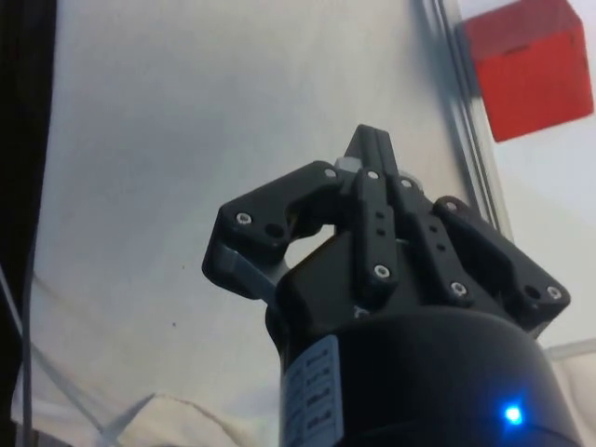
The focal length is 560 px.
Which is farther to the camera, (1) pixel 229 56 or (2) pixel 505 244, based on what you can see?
(1) pixel 229 56

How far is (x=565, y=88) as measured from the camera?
27.1cm

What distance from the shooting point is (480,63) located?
27.1 centimetres

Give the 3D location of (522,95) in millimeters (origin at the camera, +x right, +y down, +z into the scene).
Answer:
(108, -67, 276)

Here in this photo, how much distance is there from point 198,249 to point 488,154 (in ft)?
0.729

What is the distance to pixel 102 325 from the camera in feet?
1.650

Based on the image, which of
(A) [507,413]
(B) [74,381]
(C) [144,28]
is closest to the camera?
(A) [507,413]

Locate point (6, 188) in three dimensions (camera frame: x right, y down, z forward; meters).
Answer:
(-0.215, -0.033, 0.419)

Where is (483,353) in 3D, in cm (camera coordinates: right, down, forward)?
(3.7, 2.4, 11.3)

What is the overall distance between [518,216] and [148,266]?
282 millimetres

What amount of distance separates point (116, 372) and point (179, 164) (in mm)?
256

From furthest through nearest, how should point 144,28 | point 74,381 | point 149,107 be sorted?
point 74,381
point 149,107
point 144,28

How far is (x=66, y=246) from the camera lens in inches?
17.49

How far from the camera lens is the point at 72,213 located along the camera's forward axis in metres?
0.423

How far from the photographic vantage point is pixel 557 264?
424mm

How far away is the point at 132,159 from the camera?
1.278ft

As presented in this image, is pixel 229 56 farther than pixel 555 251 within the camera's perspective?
No

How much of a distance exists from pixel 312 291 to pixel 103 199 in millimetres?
311

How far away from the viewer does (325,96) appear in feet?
1.156

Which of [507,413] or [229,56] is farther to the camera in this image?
[229,56]

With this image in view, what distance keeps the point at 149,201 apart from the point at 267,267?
276 millimetres

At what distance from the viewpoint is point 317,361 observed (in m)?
0.120

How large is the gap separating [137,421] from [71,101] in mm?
341
